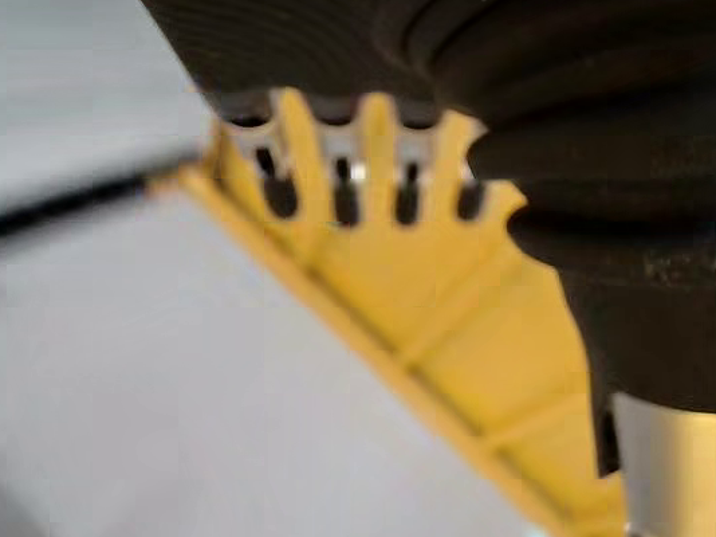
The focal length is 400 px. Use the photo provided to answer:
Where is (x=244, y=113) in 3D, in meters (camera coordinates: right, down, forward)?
(-0.028, -0.038, 0.103)

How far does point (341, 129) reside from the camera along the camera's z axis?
0.127m

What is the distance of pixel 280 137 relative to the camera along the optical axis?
0.152m

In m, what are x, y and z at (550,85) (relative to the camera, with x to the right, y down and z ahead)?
(0.026, -0.025, 0.057)

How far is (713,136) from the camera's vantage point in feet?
0.159

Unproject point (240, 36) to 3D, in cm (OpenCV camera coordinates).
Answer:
(-2.2, -4.3, 7.9)

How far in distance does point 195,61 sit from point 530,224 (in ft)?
0.248

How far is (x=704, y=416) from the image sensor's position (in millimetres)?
71

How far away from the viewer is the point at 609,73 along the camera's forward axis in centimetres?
5.2

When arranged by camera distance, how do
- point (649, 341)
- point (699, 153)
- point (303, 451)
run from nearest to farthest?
point (699, 153), point (649, 341), point (303, 451)

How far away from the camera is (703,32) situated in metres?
0.047

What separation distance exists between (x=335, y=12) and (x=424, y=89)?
0.028 metres

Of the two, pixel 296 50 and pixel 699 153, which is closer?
pixel 699 153

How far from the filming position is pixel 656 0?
4.6 cm

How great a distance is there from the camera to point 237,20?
76mm

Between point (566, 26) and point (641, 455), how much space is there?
0.278ft

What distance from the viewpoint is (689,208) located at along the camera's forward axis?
5.5 cm

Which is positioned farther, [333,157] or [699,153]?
[333,157]

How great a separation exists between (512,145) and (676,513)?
0.094 metres

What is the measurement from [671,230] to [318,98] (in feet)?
0.246

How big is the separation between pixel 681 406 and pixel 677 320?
2.0 cm

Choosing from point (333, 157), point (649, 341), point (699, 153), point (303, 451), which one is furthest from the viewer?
point (303, 451)

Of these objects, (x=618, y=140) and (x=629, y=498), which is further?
(x=629, y=498)
